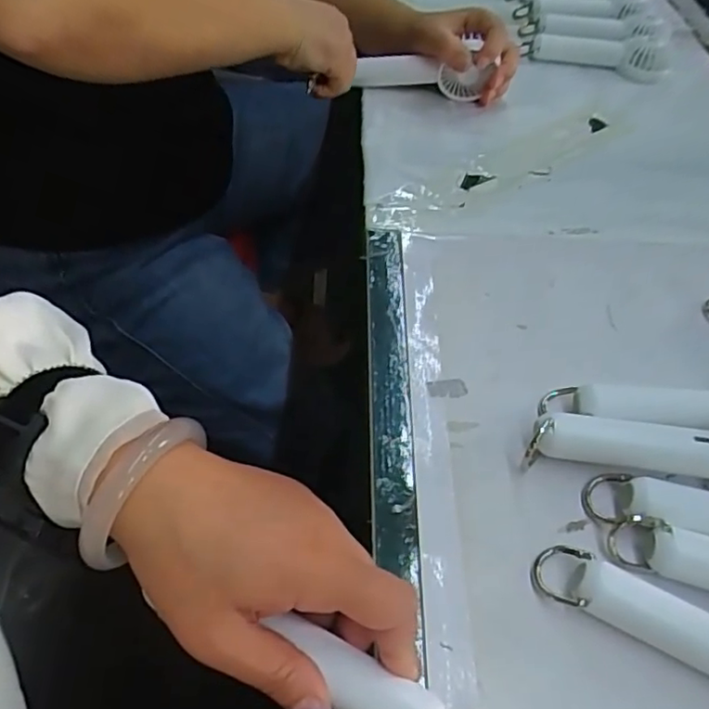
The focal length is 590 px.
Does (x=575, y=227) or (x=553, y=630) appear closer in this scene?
(x=553, y=630)

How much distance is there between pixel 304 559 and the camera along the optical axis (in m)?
0.23

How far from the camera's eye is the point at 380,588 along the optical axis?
0.23 m

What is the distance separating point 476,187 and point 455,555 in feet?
1.02

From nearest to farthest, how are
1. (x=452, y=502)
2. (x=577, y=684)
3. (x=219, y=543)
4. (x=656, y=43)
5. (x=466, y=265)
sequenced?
(x=219, y=543), (x=577, y=684), (x=452, y=502), (x=466, y=265), (x=656, y=43)

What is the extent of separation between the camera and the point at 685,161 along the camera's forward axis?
0.54 m

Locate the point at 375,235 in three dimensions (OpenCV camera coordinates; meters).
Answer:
(0.016, -0.089, 0.443)

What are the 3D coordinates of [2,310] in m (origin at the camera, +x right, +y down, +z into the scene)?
(-0.168, -0.021, 0.284)

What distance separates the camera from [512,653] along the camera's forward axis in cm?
27.0

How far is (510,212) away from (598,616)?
306 mm

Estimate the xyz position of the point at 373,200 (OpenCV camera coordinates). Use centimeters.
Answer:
(1.5, -12.0, 46.4)

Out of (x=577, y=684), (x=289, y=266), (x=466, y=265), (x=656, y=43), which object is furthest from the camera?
(x=289, y=266)

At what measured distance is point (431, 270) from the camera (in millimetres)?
421

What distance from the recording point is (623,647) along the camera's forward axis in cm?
27.2

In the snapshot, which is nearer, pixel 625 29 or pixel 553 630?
pixel 553 630

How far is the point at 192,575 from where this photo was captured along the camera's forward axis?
221mm

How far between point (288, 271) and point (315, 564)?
75.3 cm

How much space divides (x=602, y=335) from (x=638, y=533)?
0.14 metres

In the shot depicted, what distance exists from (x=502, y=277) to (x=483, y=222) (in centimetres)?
6.1

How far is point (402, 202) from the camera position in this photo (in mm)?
468

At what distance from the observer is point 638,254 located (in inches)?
17.89

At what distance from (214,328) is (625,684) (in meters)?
0.51

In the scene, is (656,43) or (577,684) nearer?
(577,684)
